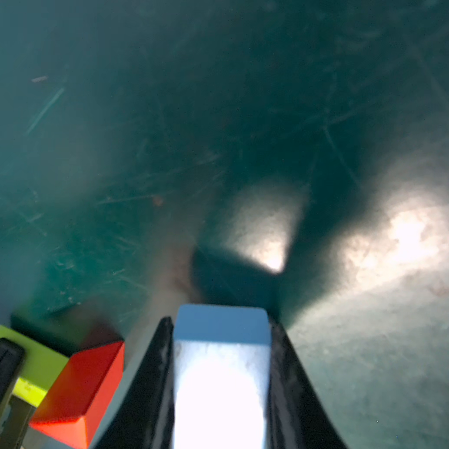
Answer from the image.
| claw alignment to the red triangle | left by 2.1 inches, down by 1.1 inches |
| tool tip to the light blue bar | 0.6 inches |
